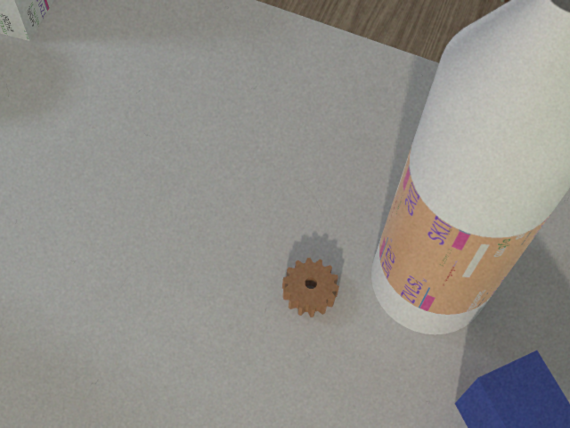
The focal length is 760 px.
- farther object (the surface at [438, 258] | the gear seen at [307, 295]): The gear seen at [307, 295].
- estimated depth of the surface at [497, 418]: 462 mm.
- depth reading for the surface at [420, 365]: 535 mm.
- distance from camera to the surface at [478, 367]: 535 mm.
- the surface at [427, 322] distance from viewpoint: 527 mm.
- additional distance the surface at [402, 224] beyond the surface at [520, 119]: 127 mm.
